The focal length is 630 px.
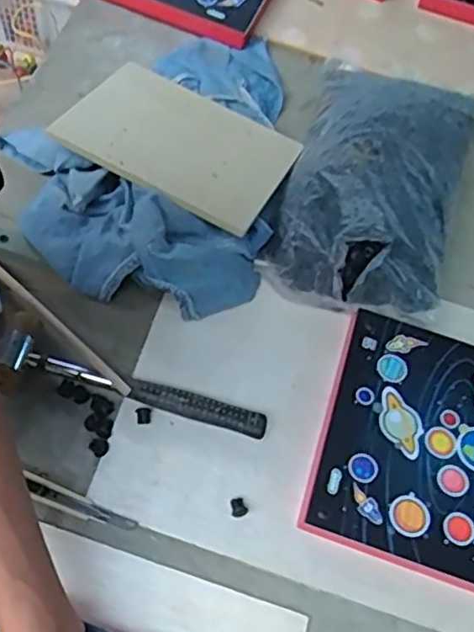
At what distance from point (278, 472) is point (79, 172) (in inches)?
13.22

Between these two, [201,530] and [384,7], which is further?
[384,7]

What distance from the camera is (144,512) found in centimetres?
49.4

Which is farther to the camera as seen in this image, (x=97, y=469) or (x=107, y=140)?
(x=107, y=140)

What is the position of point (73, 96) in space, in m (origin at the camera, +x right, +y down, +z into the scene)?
(-0.179, -0.237, 0.695)

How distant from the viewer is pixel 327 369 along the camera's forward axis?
574mm

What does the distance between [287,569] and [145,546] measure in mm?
113

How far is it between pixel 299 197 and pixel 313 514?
0.946ft

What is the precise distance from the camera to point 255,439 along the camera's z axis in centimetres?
53.3

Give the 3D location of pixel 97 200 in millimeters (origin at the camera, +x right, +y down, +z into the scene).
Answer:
(-133, -108, 600)

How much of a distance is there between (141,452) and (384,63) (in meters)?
0.563

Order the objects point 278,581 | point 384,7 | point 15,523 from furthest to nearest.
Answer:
point 384,7 > point 278,581 > point 15,523

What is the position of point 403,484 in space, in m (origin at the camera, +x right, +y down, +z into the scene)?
(0.134, 0.137, 0.520)

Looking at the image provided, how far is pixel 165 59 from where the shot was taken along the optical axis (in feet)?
2.370

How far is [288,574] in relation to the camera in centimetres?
48.8

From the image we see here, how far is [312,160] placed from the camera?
0.624 meters

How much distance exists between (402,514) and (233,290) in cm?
24.0

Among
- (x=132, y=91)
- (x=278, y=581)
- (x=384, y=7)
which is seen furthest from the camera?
(x=384, y=7)

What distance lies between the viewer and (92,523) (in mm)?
479

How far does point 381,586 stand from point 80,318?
0.341 meters

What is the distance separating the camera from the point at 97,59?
723 millimetres

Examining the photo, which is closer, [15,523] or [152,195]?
[15,523]

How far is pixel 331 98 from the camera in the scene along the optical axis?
687 mm
